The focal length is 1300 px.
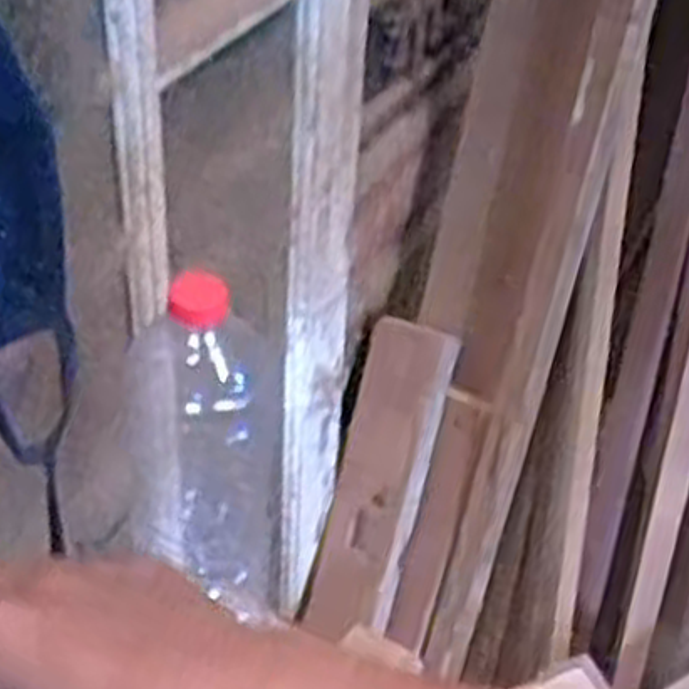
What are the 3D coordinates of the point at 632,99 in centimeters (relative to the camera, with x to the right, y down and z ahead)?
(26.2, -22.1, 118.5)

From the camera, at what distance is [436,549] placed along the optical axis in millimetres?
1391

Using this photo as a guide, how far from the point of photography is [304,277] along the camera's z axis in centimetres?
107.9

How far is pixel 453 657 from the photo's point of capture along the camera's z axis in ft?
4.684

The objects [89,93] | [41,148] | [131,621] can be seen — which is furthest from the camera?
[89,93]

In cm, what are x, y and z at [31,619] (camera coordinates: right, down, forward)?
(-10.3, 9.1, 42.5)

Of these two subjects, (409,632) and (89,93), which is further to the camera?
(409,632)

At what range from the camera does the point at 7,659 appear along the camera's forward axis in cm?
42.2

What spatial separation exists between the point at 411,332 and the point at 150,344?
1.566ft

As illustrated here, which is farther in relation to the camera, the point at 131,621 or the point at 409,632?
the point at 409,632

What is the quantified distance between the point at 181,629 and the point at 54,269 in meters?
0.287

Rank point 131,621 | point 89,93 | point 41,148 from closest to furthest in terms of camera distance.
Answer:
point 131,621
point 41,148
point 89,93

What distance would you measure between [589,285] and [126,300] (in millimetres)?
616

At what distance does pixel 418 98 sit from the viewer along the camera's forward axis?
1.286 meters

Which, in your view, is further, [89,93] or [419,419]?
[419,419]

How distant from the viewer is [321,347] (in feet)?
3.809

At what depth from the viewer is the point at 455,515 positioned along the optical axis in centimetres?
139.2

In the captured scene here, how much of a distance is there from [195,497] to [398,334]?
411mm

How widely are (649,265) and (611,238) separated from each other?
6.5 cm

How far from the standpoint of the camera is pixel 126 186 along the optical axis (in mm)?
796

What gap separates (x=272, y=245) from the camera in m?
1.014

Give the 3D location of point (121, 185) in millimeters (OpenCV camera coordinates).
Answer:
(-134, -95, 791)

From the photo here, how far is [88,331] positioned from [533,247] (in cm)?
56.8
